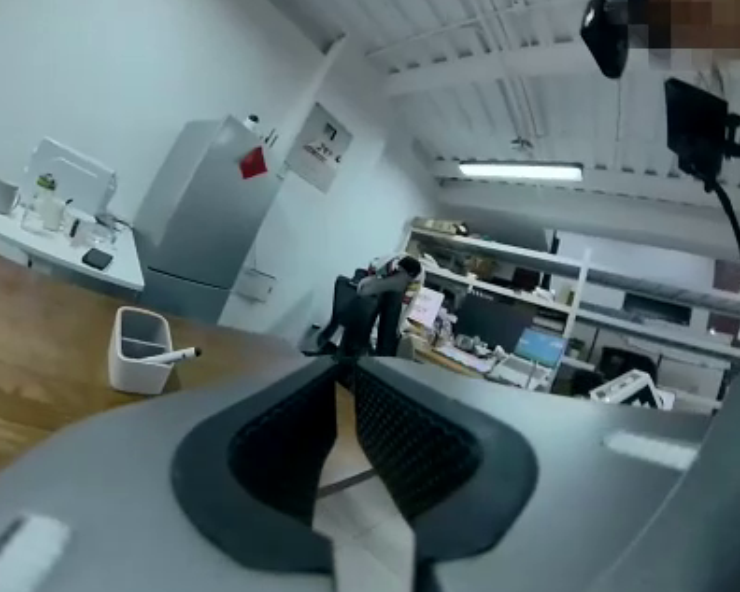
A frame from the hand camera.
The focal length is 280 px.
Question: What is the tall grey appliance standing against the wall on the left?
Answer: A refrigerator

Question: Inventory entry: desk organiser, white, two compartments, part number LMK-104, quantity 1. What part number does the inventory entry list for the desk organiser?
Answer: LMK-104

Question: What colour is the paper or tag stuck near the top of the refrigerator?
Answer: It is red.

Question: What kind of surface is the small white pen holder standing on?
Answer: A wooden tabletop

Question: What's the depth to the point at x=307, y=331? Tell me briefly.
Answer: I'd estimate 2.62 meters.

